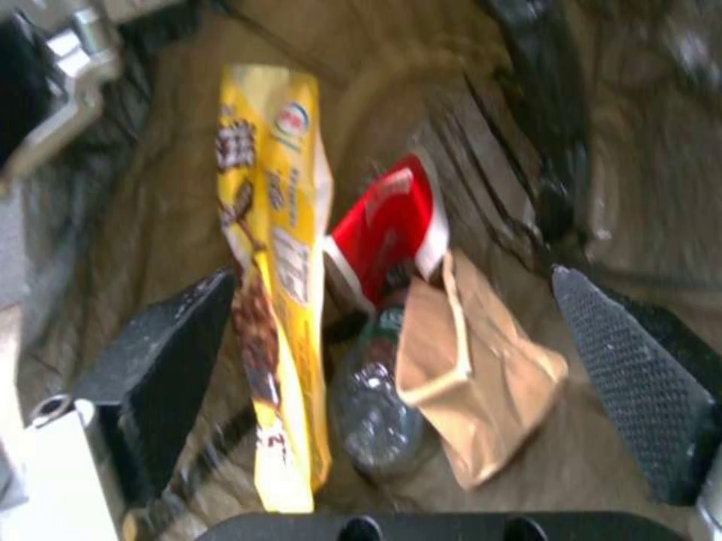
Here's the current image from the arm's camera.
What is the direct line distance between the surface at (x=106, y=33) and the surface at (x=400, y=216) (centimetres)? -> 16.0
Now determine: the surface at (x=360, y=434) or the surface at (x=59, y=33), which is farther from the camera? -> surface at (x=360, y=434)
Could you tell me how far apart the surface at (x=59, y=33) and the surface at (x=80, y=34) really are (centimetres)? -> 0.7
